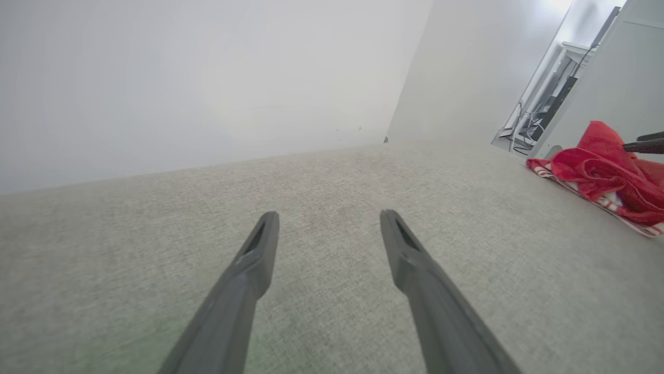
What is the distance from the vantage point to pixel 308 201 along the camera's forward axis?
0.202m

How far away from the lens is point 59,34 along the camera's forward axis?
21.9 centimetres

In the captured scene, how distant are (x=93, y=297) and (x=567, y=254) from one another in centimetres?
32.3

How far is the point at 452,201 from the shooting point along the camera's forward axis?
0.800ft

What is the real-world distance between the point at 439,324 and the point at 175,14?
354mm

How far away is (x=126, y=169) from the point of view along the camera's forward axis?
1.007ft

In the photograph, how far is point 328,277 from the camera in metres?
0.141

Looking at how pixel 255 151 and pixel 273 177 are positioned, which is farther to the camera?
pixel 255 151

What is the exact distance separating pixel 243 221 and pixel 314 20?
1.093 ft

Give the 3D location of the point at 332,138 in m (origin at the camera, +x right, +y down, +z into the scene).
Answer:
(0.007, -0.080, 0.519)

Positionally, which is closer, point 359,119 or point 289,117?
point 289,117

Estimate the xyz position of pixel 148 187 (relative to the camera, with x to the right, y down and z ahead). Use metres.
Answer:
(-0.137, 0.007, 0.191)

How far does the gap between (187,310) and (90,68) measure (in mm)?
277

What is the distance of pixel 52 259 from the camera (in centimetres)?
12.5

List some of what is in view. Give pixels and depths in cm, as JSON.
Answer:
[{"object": "white wall", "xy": [207, 78], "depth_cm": 32.0}, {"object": "garment", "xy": [602, 171], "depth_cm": 32.9}]

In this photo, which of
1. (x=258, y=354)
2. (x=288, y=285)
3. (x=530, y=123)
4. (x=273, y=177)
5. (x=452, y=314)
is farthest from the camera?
(x=530, y=123)

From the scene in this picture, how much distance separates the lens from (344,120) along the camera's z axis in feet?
1.698

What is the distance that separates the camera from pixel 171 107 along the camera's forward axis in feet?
1.011
